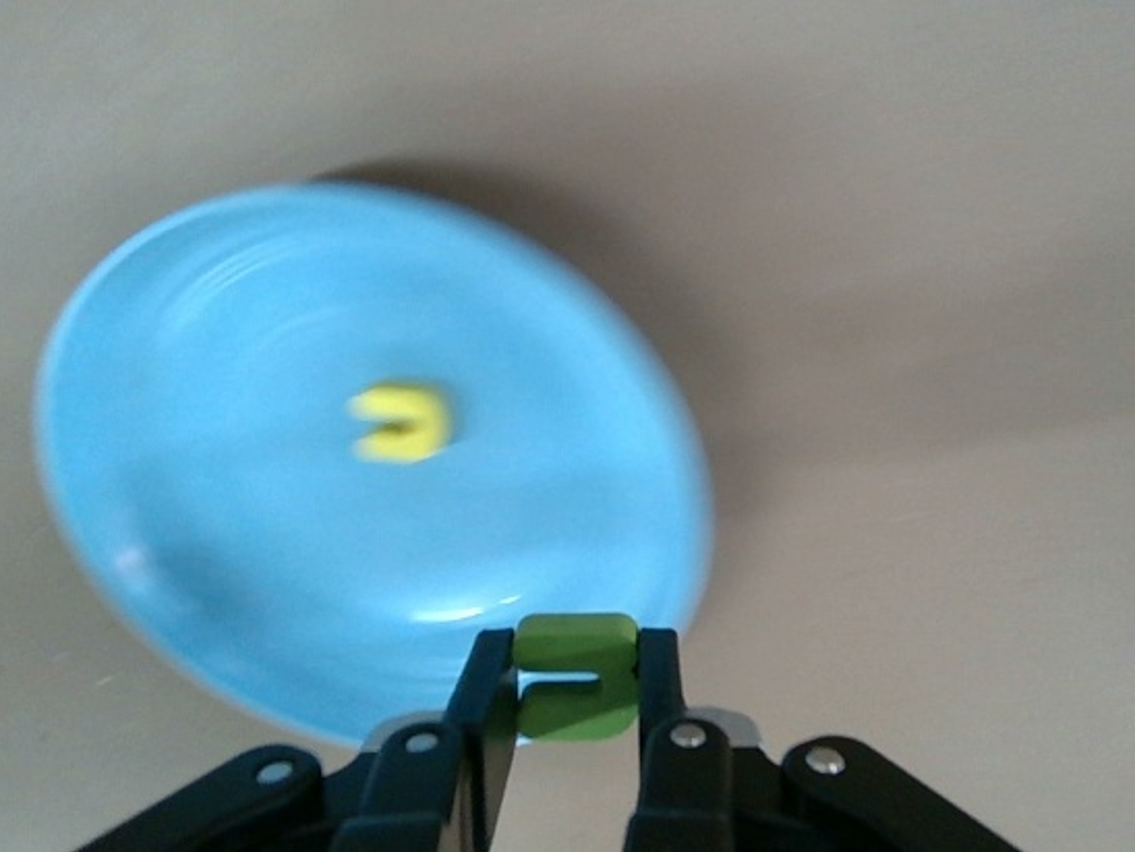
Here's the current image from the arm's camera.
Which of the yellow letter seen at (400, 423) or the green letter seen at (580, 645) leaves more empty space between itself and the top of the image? the green letter
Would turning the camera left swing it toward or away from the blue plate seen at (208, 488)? toward
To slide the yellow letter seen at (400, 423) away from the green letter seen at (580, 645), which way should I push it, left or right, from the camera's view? left
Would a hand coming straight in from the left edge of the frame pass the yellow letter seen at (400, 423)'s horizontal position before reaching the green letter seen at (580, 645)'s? yes
